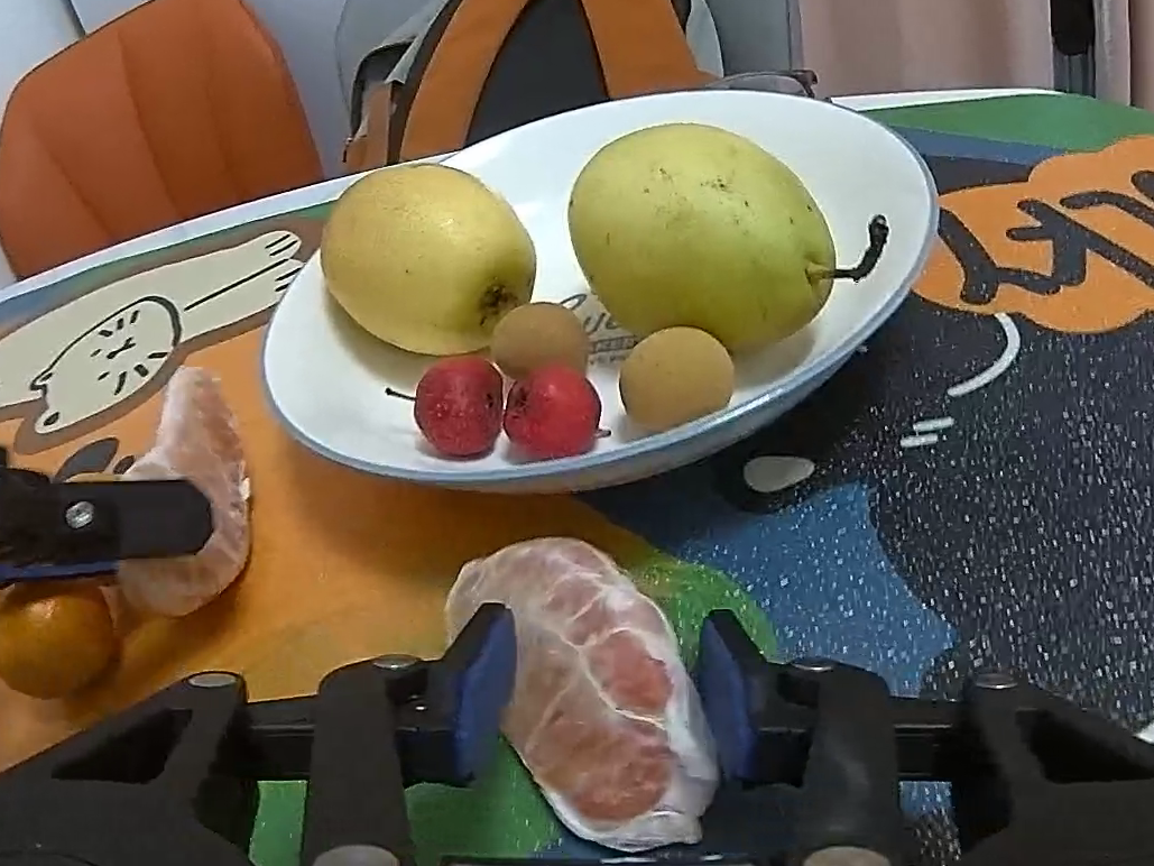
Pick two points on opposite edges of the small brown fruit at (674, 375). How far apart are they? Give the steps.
Physical size: about 2.9 cm
Opposite edges: (620, 394), (731, 356)
Apparent size = sqrt((731 - 620)^2 + (394 - 356)^2) = 117 px
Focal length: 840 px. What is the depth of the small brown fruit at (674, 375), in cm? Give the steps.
Distance = focal length * physical size / apparent size = 840 * 2.9 / 117 = 20.8 cm
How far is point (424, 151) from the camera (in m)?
0.648
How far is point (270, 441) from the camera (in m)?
0.279
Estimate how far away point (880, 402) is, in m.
0.216
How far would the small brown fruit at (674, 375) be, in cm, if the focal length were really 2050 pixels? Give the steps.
Distance = focal length * physical size / apparent size = 2050 * 2.9 / 117 = 50.8 cm
